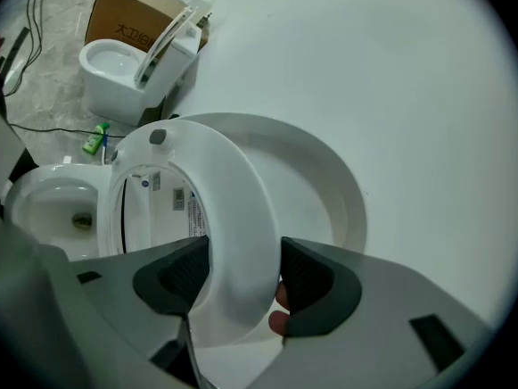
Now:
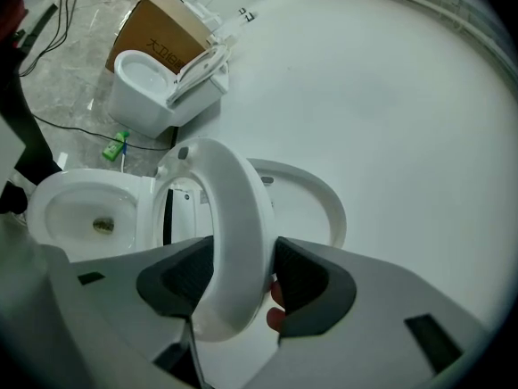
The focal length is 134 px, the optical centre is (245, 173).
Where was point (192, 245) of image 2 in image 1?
on the gripper
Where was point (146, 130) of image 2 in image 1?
[127, 118]
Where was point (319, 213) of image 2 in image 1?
[312, 206]
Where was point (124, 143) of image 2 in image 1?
[104, 135]
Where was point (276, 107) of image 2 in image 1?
[252, 56]
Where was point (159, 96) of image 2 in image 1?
[128, 79]
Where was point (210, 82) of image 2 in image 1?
[172, 47]
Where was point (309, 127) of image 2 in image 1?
[295, 66]
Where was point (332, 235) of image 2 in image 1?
hidden
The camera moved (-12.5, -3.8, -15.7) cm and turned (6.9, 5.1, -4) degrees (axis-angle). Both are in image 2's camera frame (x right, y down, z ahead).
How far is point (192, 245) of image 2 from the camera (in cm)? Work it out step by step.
Match in image 1: it moves with the camera, so can't triangulate
Estimated depth: about 7.8 cm
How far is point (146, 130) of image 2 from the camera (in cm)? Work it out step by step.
Match in image 1: (127, 118)
Lens distortion: too large to triangulate
Estimated depth: about 82.4 cm
